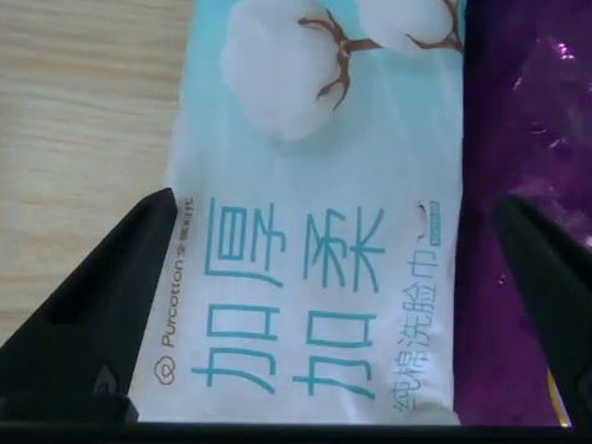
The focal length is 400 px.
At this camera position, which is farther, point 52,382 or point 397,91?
point 397,91

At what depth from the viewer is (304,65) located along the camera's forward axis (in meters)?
0.133

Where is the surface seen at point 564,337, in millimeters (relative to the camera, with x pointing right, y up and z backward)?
(57, -24, -83)

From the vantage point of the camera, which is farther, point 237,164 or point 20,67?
point 20,67

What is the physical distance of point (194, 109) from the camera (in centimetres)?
13.3

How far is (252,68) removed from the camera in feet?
0.439

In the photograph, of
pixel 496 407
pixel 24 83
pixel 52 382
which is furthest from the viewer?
pixel 24 83

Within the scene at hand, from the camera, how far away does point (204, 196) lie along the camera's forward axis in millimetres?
129

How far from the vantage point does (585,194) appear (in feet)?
0.437

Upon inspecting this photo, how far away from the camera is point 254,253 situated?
127 millimetres

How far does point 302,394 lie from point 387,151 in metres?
0.081

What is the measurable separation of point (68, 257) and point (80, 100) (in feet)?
0.251

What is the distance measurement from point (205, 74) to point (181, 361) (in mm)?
93

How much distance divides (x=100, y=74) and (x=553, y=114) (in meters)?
0.201

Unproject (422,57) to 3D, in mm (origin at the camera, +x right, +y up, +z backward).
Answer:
(43, 56, -134)

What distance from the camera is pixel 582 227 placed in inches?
5.26

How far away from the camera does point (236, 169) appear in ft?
0.427

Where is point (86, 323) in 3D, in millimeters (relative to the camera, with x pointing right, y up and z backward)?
(-39, -19, -76)

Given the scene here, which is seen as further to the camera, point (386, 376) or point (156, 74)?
point (156, 74)

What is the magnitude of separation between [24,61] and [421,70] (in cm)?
18.9

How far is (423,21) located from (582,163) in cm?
7.3

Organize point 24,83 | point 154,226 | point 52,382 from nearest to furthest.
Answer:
point 52,382 → point 154,226 → point 24,83

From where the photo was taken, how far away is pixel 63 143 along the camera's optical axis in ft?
0.640
